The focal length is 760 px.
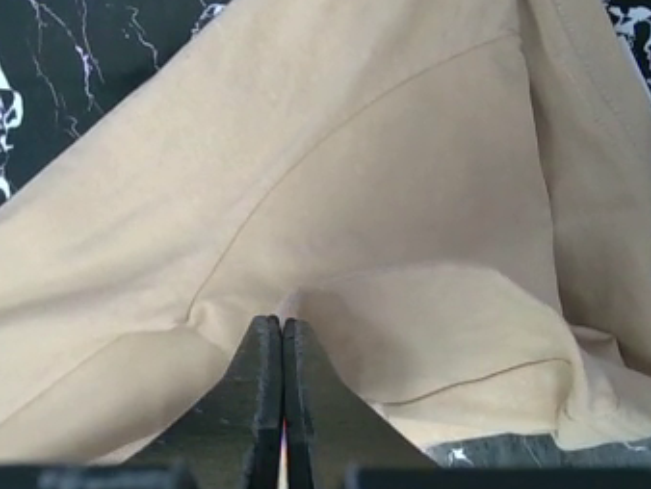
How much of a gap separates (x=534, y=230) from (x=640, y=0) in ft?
0.327

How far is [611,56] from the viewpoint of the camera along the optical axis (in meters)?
0.303

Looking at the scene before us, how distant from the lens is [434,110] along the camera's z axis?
330 mm

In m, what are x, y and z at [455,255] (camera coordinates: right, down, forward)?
(0.057, 0.005, 0.337)

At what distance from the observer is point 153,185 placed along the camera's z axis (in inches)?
15.39

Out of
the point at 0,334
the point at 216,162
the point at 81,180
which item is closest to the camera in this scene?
the point at 216,162

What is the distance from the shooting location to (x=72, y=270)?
0.421 m

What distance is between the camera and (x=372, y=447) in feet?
0.277

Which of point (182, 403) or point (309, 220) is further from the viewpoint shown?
point (182, 403)

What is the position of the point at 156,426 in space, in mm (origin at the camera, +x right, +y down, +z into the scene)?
(-97, 104, 428)

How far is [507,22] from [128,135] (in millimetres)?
197

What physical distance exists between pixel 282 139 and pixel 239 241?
0.057 m

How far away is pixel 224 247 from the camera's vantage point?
1.249 feet

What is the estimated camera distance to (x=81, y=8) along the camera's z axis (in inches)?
15.37

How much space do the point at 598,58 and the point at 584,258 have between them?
8.1 centimetres

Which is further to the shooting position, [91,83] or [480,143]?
[91,83]

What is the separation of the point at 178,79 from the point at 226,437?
1.015ft

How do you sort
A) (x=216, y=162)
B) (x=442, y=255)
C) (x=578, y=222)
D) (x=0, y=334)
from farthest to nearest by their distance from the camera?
(x=0, y=334), (x=216, y=162), (x=442, y=255), (x=578, y=222)

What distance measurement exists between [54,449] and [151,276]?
5.77 inches

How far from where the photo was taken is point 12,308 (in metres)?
0.444

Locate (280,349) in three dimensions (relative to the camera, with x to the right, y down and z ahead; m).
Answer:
(-0.008, 0.018, 0.127)

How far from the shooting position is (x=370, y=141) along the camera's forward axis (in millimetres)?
343
